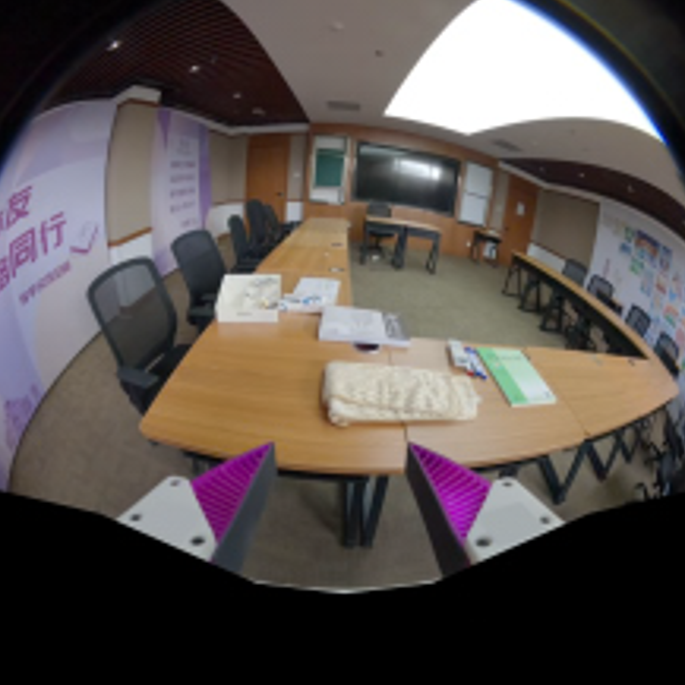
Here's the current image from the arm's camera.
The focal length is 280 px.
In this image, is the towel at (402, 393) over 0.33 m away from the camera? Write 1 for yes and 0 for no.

1

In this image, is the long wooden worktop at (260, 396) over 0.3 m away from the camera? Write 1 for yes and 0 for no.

1

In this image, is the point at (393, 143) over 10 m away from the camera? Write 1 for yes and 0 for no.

0

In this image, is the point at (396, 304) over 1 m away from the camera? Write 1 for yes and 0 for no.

1

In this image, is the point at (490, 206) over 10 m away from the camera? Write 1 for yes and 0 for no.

0

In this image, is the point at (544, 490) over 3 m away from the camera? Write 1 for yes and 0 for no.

0

